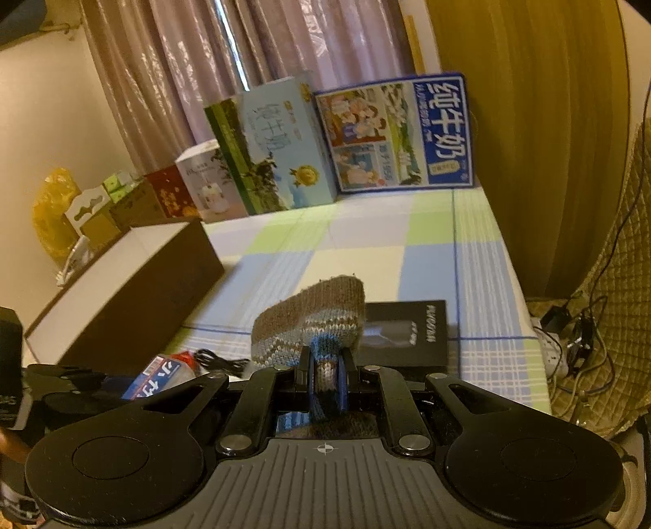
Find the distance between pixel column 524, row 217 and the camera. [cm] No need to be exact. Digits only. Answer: 62
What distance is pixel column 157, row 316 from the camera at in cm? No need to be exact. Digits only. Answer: 39
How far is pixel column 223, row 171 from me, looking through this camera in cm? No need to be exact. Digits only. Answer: 60
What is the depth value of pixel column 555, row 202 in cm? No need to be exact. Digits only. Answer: 57
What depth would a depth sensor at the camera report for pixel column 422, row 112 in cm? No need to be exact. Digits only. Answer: 46
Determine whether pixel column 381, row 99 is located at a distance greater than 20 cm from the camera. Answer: Yes.
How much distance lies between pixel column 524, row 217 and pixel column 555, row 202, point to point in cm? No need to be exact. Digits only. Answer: 10
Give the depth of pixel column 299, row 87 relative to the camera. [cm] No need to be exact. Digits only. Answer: 45
